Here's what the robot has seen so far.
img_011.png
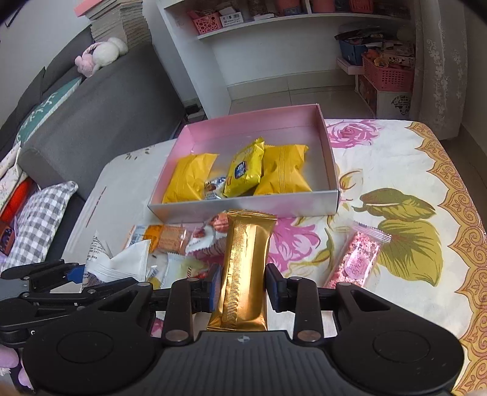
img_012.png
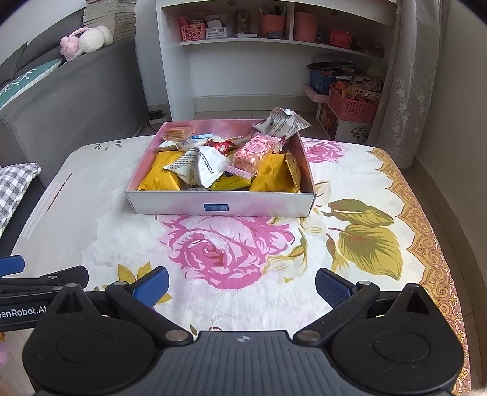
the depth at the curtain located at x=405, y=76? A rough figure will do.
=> around 52 cm
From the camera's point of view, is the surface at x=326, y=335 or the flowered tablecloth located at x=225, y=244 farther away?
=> the flowered tablecloth located at x=225, y=244
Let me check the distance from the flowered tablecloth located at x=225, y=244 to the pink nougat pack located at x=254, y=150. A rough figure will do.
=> around 13 cm
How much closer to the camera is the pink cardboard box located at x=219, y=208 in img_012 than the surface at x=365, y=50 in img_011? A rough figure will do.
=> 37 cm
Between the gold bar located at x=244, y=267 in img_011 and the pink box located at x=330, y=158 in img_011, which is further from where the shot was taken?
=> the pink box
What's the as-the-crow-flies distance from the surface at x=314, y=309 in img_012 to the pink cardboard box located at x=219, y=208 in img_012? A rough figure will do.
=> around 17 cm
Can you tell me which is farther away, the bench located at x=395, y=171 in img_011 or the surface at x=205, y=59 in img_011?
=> the surface at x=205, y=59 in img_011
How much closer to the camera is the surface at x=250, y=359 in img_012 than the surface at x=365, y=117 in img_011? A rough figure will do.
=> 79 cm
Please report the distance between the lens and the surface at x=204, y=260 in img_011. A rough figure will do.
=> around 27 cm
